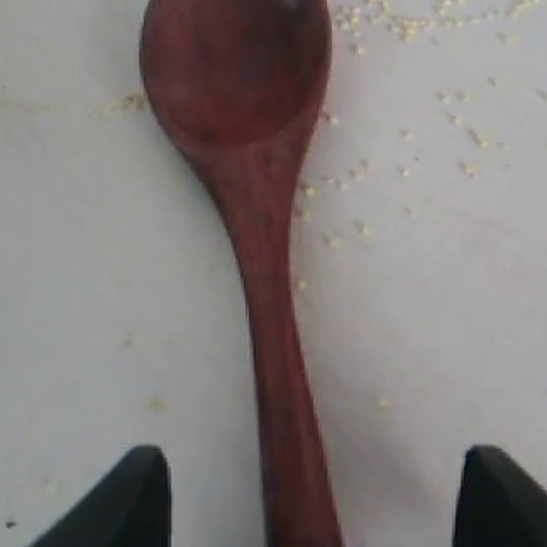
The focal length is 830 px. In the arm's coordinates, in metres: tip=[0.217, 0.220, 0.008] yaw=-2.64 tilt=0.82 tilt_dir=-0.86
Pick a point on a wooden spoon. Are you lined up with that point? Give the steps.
Wooden spoon: pixel (234, 51)
Where the gripper would land if it went straight down: (332, 520)
Offset right in the picture ~ -0.021 m
Offset up in the picture ~ 0.096 m
Picture right, in the arm's axes = (cos(yaw), sin(yaw)) = (cos(-2.64), sin(-2.64)) = (-0.877, -0.481)
Picture up, in the arm's axes = (-sin(yaw), cos(yaw)) = (0.481, -0.877)
Move = offset right * picture right + offset up * picture up = -0.021 * (-0.877, -0.481) + 0.096 * (0.481, -0.877) = (0.065, -0.074) m
Target = tip + move = (0.217, 0.220) + (0.065, -0.074) = (0.282, 0.146) m
Length of the move = sqrt(0.065**2 + (-0.074)**2) = 0.098 m
Lined up (within 0.02 m)? 0.098 >= 0.02, so no
